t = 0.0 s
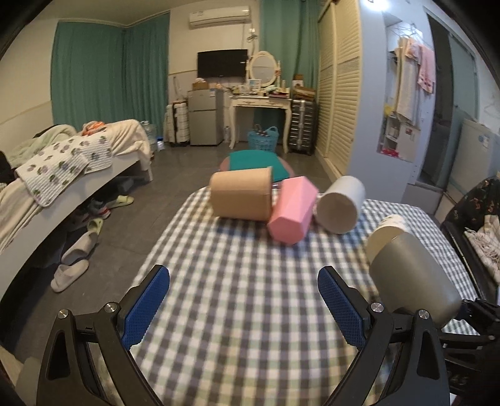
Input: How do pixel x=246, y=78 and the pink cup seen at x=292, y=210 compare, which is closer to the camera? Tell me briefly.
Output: It's the pink cup seen at x=292, y=210.
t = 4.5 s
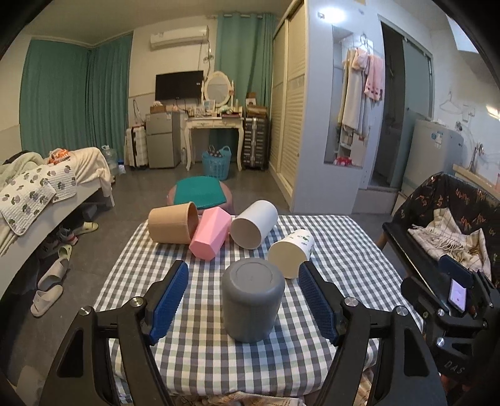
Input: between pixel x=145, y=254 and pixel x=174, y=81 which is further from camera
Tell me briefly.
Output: That would be pixel x=174, y=81.
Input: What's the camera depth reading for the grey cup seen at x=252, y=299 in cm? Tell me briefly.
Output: Roughly 17cm from the viewpoint.
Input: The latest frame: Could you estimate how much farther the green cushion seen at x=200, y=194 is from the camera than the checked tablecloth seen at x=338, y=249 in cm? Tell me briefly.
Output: 33cm.
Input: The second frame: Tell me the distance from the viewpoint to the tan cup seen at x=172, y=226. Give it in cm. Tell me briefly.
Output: 34cm from the camera.
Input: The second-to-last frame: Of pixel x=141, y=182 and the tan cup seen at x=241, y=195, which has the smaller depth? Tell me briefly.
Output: the tan cup seen at x=241, y=195
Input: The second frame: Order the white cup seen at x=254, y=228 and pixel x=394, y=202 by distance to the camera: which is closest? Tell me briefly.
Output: The white cup seen at x=254, y=228 is closer.
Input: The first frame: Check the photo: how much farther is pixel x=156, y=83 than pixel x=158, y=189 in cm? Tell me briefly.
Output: By about 93cm.
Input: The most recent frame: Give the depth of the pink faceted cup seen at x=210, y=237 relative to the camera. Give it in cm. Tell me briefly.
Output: That's 33cm.
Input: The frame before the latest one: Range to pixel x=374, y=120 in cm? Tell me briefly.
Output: About 96cm.
